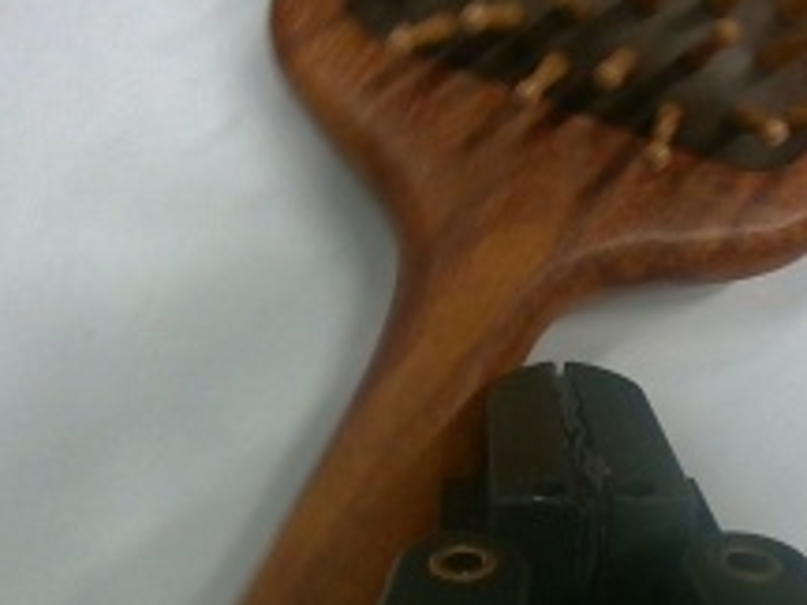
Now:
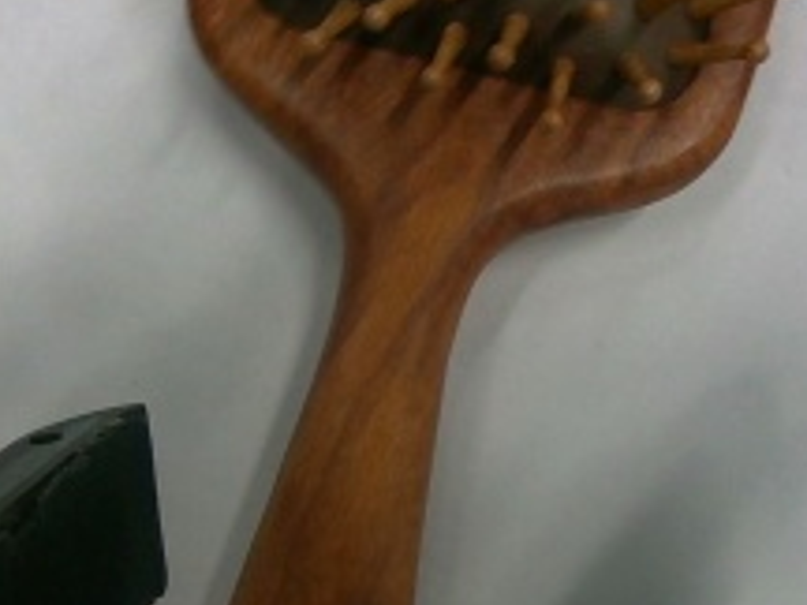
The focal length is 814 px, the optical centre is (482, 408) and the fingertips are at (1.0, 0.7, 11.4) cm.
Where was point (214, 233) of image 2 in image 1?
[247, 245]
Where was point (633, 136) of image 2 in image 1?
[738, 197]
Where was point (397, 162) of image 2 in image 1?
[470, 193]
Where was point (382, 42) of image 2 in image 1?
[471, 65]
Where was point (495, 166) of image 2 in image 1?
[578, 211]
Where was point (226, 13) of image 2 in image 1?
[309, 18]
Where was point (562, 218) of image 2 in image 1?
[647, 278]
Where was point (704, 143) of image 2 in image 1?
out of view
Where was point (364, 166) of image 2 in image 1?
[432, 192]
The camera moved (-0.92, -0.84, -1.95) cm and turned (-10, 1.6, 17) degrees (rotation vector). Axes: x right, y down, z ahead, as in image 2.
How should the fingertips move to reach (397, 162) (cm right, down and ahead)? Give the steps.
Same point in image 1: (470, 193)
Lens distortion: small
Corrected for the turn = (470, 193) rotated by (10, -1.6, -17) degrees = (358, 51)
Disparity in y = 51 - 162 = -111 px
Pixels from centre = 51 - 408 = -357 px
Depth = (focal length · move down - pixels from centre · move ahead) / disparity = (814 · (-0.84) - (-357) · (-1.95)) / (-111) = (-683.76 - 696.15) / (-111) = -1379.91 / (-111) = 12.4 cm
Right of the camera = (x - centre x) · depth / focal length = (397 - 482) · 12.4 / 814 = -1.3 cm
Down from the camera = (y - centre y) · depth / focal length = (162 - 408) · 12.4 / 814 = -3.7 cm
From the fingertips = (right, down, depth) - fingertips = (-1.3, -3.7, 12.4) - (1.0, 0.7, 11.4) = (-2.3, -4.4, 1.0) cm
Would closing now pinch that exact spot? no
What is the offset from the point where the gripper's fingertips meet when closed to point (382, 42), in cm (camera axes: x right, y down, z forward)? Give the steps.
Same point in image 1: (471, 65)
Lens distortion: small
Corrected for the turn = (471, 65) rotated by (10, -1.6, -17) degrees = (314, -92)
Disparity in y = -92 - 42 = -134 px
Pixels from centre = -92 - 408 = -500 px
Depth = (focal length · move down - pixels from centre · move ahead) / disparity = (814 · (-0.84) - (-500) · (-1.95)) / (-134) = (-683.76 - 975) / (-134) = -1658.76 / (-134) = 12.4 cm
Right of the camera = (x - centre x) · depth / focal length = (382 - 482) · 12.4 / 814 = -1.5 cm
Down from the camera = (y - centre y) · depth / focal length = (42 - 408) · 12.4 / 814 = -5.6 cm
From the fingertips = (right, down, depth) - fingertips = (-1.5, -5.6, 12.4) - (1.0, 0.7, 11.4) = (-2.5, -6.3, 1.0) cm
Would closing now pinch that exact spot? no
